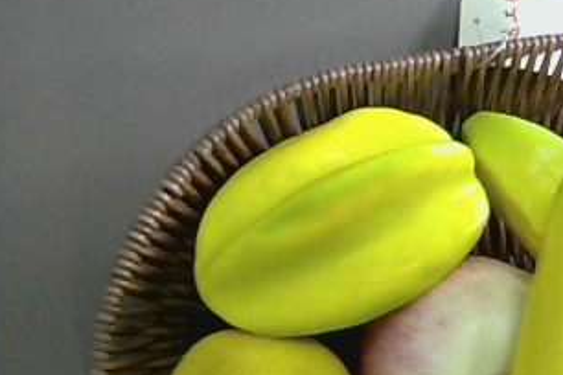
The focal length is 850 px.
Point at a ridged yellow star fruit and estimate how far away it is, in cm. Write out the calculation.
Location: (346, 219)
Opposite edges: (198, 286), (471, 166)
Apparent span = √((471 − 198)² + (286 − 166)²) = 298 px
Real span ≈ 10.0 cm
Depth = focal length × real span / apparent span = 850 × 10.0 / 298 = 28.5 cm
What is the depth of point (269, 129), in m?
0.307
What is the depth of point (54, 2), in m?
0.346
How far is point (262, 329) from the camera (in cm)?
27.5
